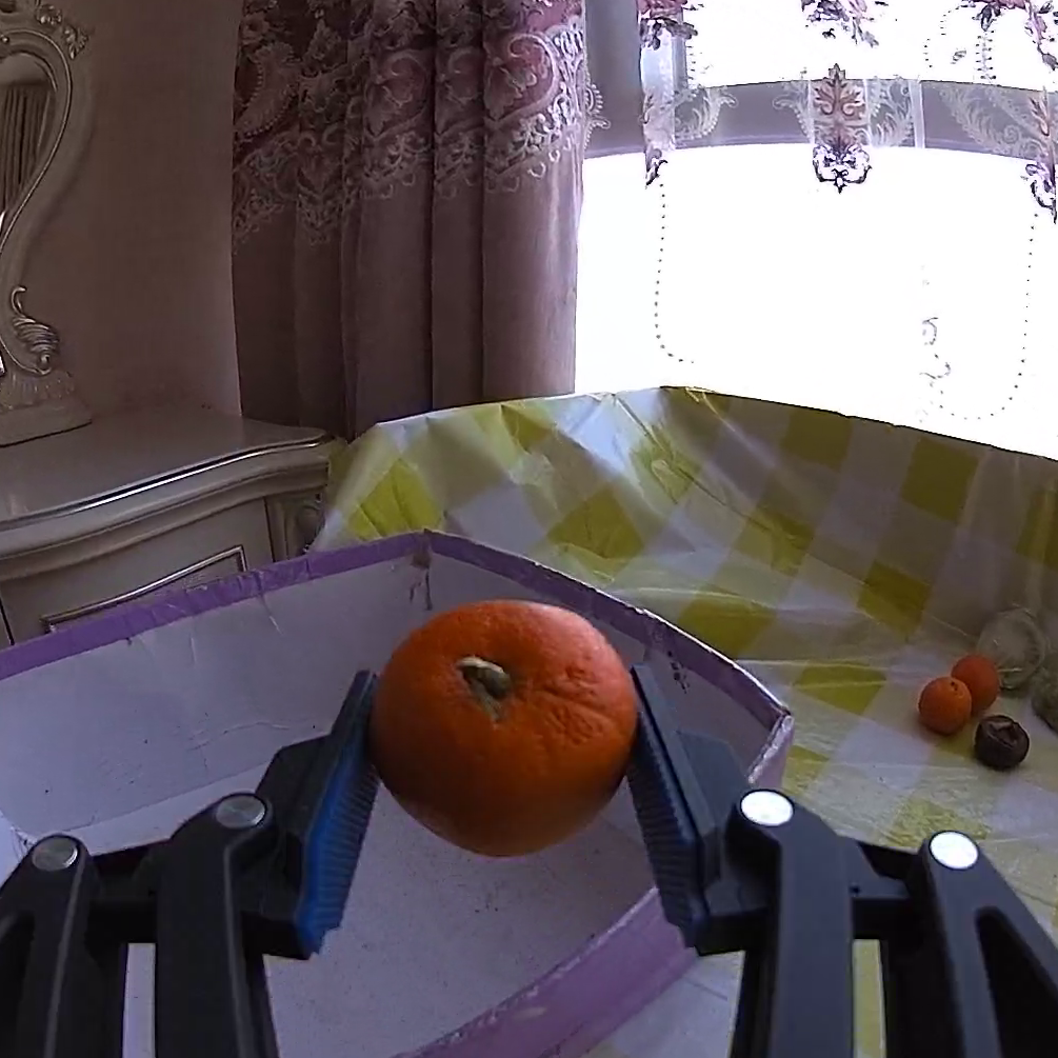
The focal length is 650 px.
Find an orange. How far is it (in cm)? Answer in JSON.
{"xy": [505, 712], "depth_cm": 9.1}
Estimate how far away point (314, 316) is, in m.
0.733
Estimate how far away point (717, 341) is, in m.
0.605
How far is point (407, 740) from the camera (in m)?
0.093
